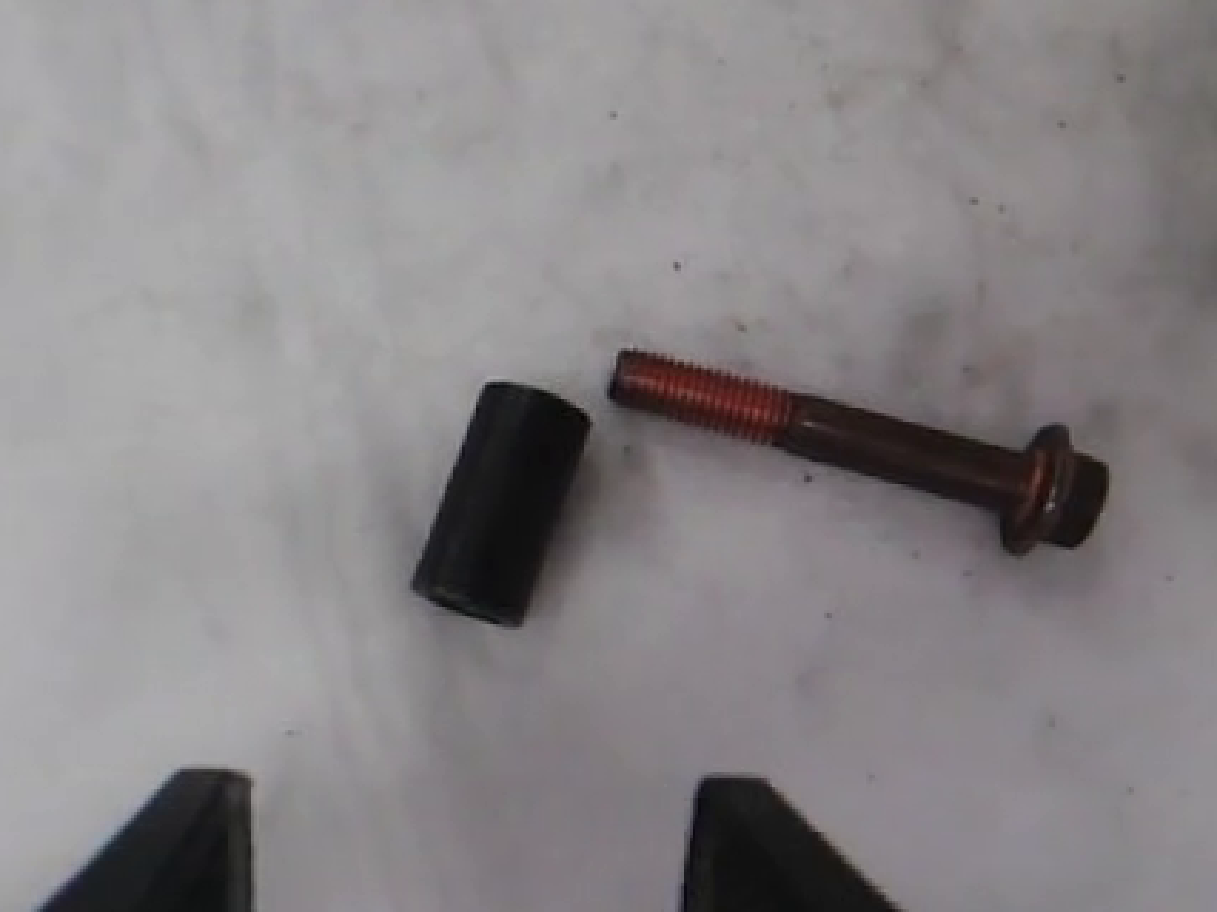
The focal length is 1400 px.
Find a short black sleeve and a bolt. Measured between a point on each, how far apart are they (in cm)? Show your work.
Short black sleeve: pixel (503, 505), depth ≈ 20.2 cm
Bolt: pixel (853, 446), depth ≈ 21.1 cm
Gap in the image plane ≈ 5.4 cm
Depth gap = 21.1 − 20.2 = 0.9 cm
Straight-line distance = √(gap in the image plane² + depth gap²) = √(5.4² + 0.9²) = 5.5 cm
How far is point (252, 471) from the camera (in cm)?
21.7
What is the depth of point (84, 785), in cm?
20.9
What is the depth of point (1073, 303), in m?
0.226
